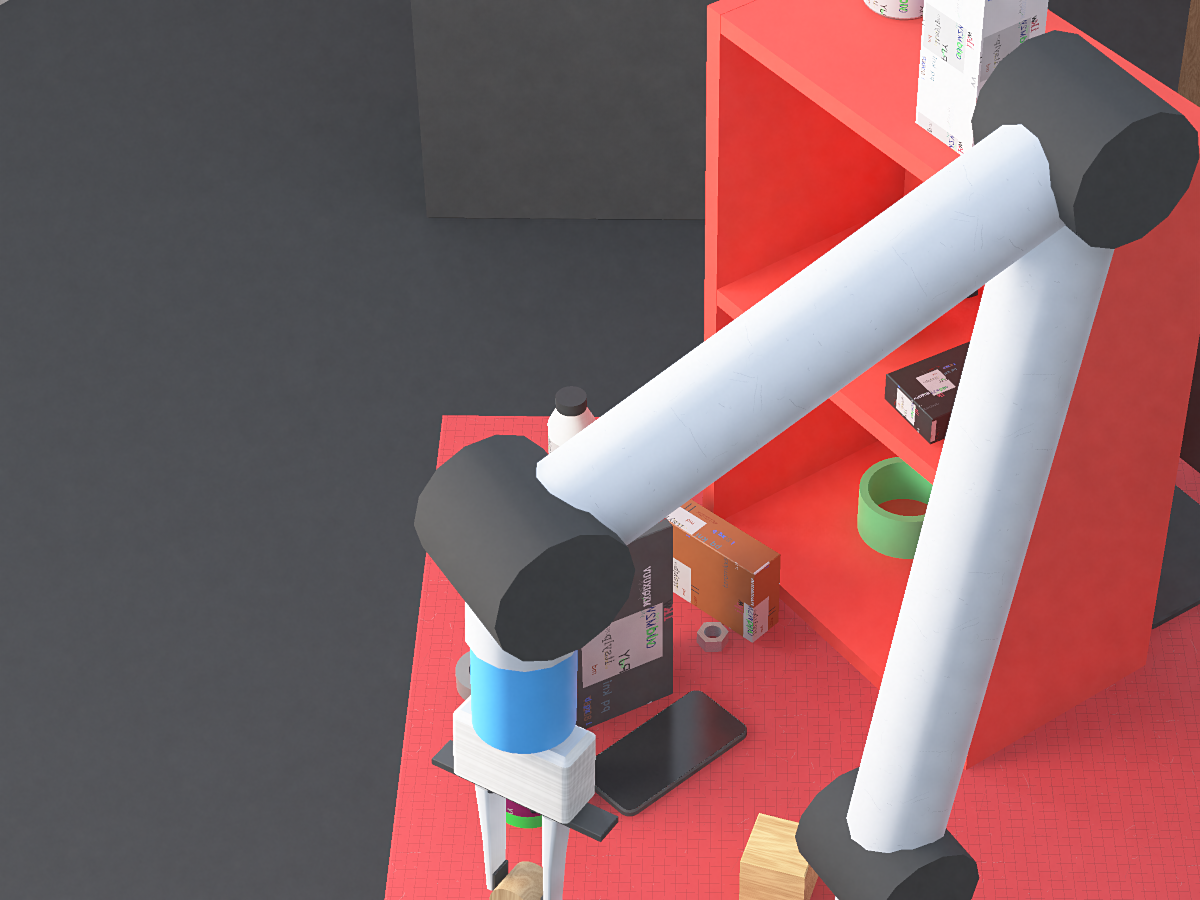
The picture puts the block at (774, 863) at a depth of 2.30 m.
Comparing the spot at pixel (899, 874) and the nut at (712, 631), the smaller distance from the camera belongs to the spot at pixel (899, 874).
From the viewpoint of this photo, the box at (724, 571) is 2.54 m away.
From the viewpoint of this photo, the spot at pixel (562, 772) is 1.78 m away.
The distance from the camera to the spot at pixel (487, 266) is 4.28 m.
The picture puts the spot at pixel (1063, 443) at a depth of 2.24 m.
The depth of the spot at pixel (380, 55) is 4.72 m.
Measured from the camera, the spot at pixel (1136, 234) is 1.74 m away.
